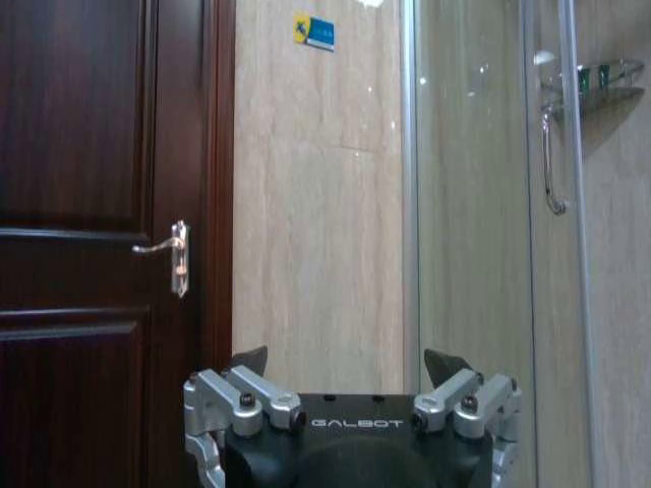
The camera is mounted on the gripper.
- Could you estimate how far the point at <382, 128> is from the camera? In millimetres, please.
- The camera is 1034 mm from the point at <382, 128>.
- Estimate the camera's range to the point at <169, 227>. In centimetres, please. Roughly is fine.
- The point at <169, 227> sits about 90 cm away.
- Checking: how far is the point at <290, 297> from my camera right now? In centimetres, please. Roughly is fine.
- Around 91 cm.
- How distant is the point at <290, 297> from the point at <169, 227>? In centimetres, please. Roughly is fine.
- Just about 36 cm.
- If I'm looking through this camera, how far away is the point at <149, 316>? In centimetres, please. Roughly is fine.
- It's roughly 88 cm from the lens.
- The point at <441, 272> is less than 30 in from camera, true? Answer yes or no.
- No.
